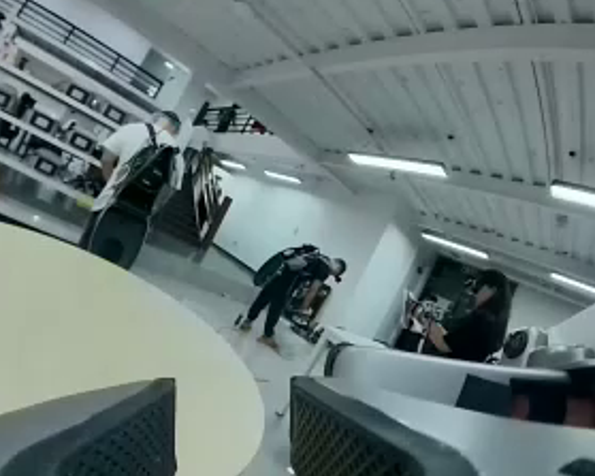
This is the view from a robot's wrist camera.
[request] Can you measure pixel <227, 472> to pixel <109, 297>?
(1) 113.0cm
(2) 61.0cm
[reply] 2
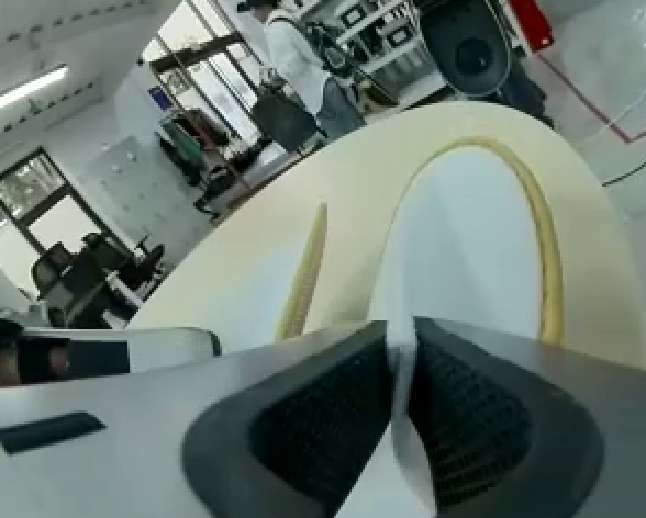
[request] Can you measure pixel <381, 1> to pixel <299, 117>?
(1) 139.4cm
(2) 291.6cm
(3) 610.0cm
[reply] 1
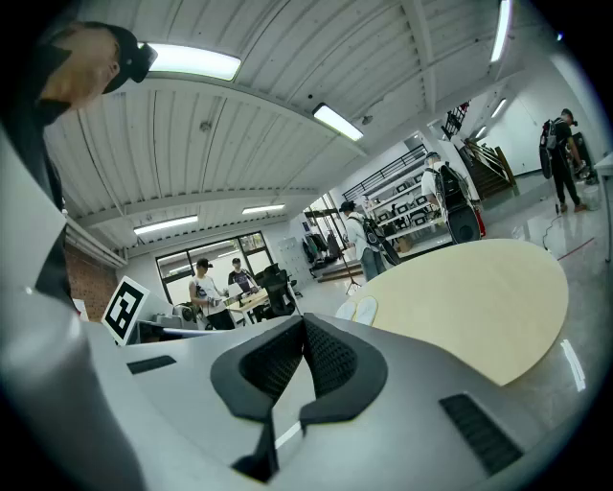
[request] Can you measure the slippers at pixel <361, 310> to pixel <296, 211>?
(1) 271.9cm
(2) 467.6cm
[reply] 2
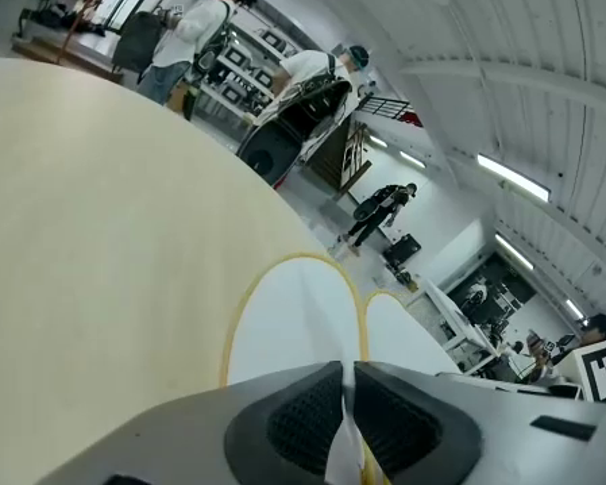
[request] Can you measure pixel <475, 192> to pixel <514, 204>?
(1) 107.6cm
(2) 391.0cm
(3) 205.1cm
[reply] 1
